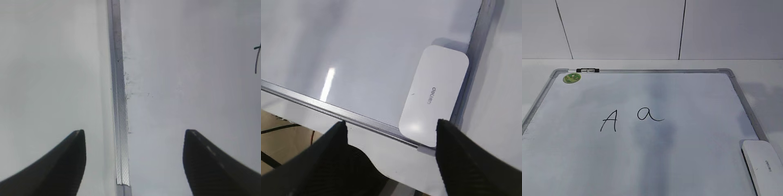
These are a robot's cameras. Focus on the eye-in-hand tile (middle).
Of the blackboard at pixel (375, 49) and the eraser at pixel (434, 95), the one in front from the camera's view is the eraser.
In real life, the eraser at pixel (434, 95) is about 5 in long.
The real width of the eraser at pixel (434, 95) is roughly 2 in.
